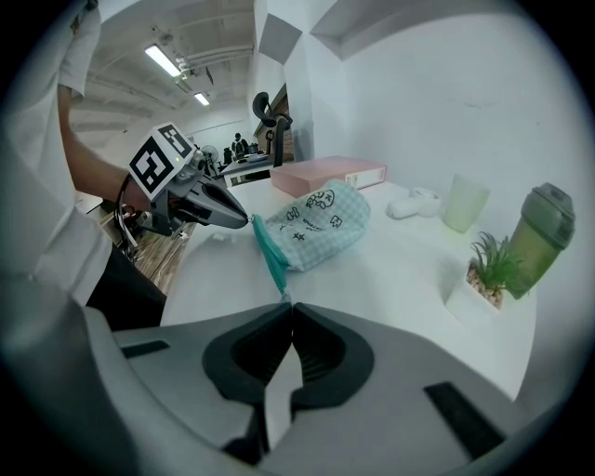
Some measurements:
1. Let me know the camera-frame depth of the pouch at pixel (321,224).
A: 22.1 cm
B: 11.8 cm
A
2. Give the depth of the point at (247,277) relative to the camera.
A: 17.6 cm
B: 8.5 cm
A
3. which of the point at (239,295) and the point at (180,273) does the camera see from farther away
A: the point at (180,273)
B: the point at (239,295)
A
